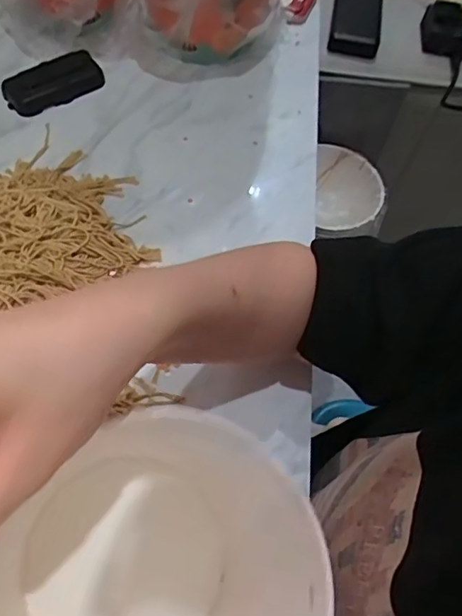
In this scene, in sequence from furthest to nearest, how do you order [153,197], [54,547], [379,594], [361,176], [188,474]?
[361,176]
[153,197]
[188,474]
[54,547]
[379,594]

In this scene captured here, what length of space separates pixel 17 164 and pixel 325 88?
437mm

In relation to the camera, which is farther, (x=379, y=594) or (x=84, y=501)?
(x=84, y=501)

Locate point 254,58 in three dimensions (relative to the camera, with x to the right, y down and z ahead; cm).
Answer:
(2.7, -29.6, 63.9)

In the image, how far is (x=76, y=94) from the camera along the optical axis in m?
0.577

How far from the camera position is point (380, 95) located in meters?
0.768

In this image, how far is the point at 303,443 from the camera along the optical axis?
0.427m

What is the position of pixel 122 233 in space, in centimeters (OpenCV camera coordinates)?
(-10.3, -7.1, 50.7)

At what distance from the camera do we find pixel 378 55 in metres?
0.780

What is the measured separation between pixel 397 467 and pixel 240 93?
46.8 centimetres

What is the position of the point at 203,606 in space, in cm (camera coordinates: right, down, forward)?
(-1.8, 19.5, 34.7)

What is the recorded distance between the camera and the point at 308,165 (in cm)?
56.5

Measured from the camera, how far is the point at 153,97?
60.5cm

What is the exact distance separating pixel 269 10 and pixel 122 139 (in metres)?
0.215

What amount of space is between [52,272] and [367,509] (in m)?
0.286

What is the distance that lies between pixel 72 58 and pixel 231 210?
0.243 m

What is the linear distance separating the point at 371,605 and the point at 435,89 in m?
0.714

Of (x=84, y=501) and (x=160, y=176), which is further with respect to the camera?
(x=160, y=176)

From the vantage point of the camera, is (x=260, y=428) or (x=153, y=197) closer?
(x=260, y=428)

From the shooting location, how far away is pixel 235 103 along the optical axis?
605 millimetres

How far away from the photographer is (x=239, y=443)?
0.418m

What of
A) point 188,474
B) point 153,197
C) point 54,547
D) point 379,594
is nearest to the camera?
point 379,594

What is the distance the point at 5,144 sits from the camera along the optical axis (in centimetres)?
55.0
